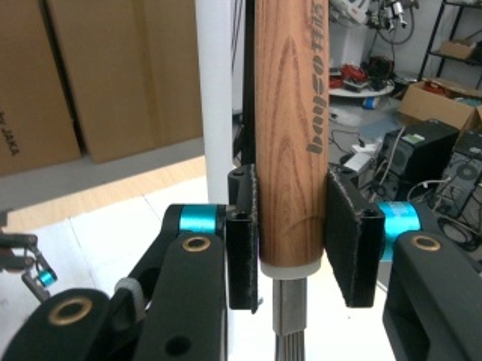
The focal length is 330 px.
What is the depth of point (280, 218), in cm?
9.4
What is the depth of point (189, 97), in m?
1.999
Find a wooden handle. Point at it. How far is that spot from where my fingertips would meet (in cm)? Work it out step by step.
Where the fingertips would meet: pixel (281, 199), depth: about 11.2 cm
Wooden handle: pixel (289, 63), depth: about 8.8 cm
Ahead = object depth - fingertip depth = 8.8 - 11.2 = -2.4 cm
Right of the fingertips: about 0.0 cm
Down from the fingertips: about -3.8 cm
Distance = sqrt(ahead^2 + right^2 + down^2) = sqrt((-2.4)^2 + 0.0^2 + (-3.8)^2) = 4.5 cm
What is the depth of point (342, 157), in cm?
210.4
